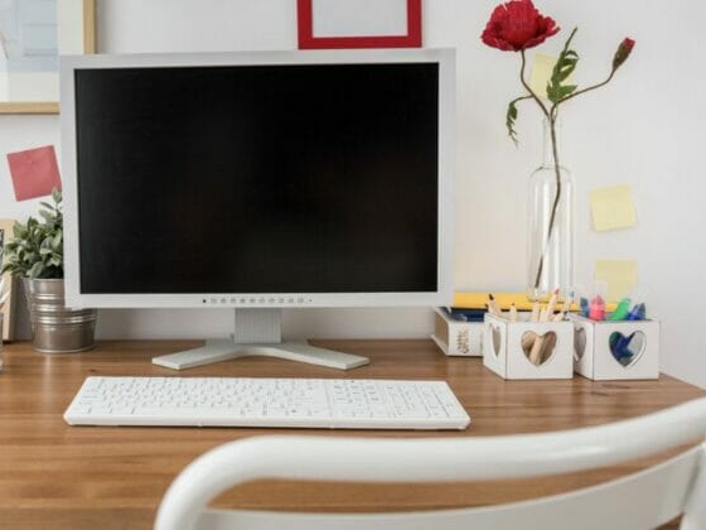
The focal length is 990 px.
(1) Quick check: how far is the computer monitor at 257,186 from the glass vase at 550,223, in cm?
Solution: The distance is about 42.6 cm.
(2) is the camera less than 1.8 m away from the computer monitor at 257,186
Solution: yes
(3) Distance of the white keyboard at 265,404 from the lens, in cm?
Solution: I'd estimate 107.9 cm.
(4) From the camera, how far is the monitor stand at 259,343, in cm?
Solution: It's roughly 136.7 cm from the lens.
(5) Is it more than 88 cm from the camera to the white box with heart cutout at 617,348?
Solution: yes
